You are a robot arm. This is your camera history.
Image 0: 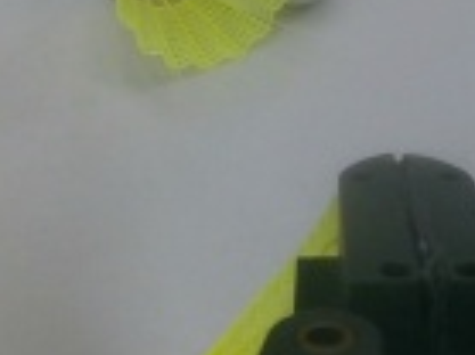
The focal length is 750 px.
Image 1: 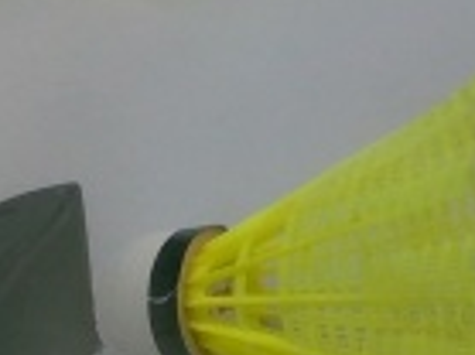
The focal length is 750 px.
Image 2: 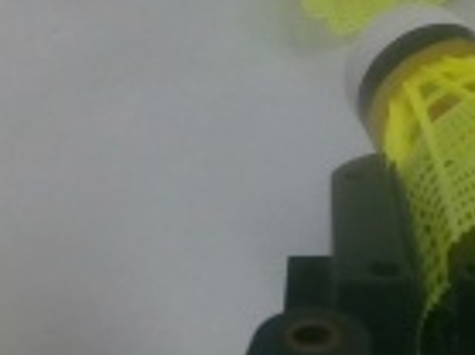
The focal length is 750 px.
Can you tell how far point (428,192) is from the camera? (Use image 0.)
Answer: About 104 millimetres from the camera.
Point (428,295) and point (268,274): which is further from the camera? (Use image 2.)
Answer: point (268,274)
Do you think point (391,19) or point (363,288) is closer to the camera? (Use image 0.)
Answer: The closer one is point (363,288).
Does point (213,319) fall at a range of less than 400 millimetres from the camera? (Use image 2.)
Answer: Yep.
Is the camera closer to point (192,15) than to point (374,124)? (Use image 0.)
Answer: Nope.
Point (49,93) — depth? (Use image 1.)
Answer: 213 millimetres, roughly.
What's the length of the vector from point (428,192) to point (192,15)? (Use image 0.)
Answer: Around 183 millimetres.
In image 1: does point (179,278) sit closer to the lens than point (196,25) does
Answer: Yep.
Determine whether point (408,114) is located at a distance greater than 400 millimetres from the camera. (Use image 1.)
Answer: Nope.
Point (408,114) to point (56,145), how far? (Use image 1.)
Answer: Best guess: 91 millimetres.
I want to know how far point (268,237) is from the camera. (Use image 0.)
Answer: 201 millimetres or so.
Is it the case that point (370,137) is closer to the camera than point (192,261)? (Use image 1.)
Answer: Nope.
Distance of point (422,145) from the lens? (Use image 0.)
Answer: 221 millimetres from the camera.
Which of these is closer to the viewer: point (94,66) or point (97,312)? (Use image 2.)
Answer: Point (97,312) is closest.
